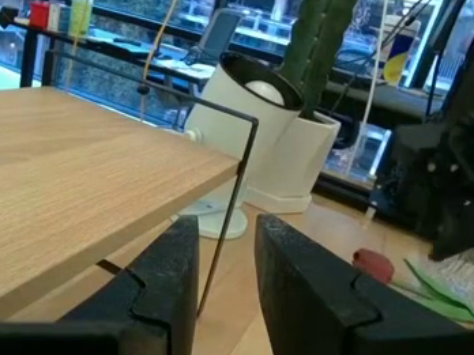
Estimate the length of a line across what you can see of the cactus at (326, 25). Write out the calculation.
Real span ≈ 6.6 cm
Opposite edges: (298, 15), (344, 32)
Span in the image = sqrt((344 - 298)^2 + (32 - 15)^2) = 49 px
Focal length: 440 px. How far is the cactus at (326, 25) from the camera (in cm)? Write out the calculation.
Distance = focal length * real span / span in the image = 440 * 6.6 / 49 = 59.3 cm
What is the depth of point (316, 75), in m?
0.606
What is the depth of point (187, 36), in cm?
366.7
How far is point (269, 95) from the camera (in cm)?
50.1
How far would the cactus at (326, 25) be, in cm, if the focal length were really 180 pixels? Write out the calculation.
Distance = focal length * real span / span in the image = 180 * 6.6 / 49 = 24.2 cm
